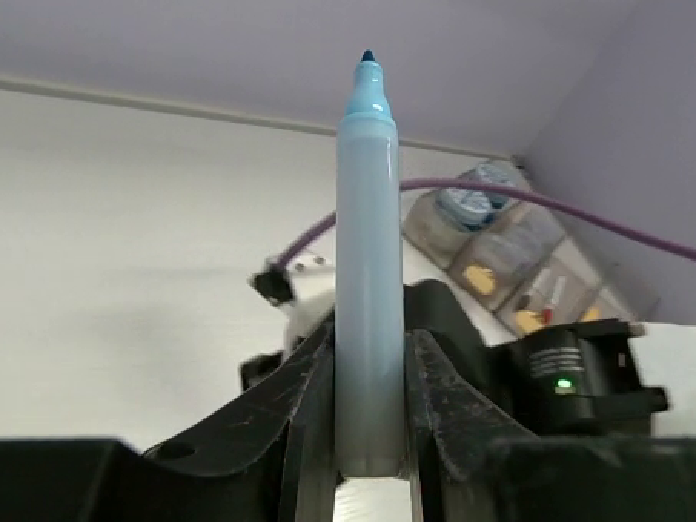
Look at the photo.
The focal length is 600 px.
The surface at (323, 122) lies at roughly 0.885 m from the camera.
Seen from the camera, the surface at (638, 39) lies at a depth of 0.911 m.
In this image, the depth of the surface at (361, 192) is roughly 0.128 m.
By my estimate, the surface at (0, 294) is 0.482 m from the camera.
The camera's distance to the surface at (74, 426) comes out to 0.434 m.
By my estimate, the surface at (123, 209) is 0.594 m from the camera.
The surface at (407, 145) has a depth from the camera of 0.952 m.
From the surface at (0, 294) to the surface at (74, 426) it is 0.127 m.
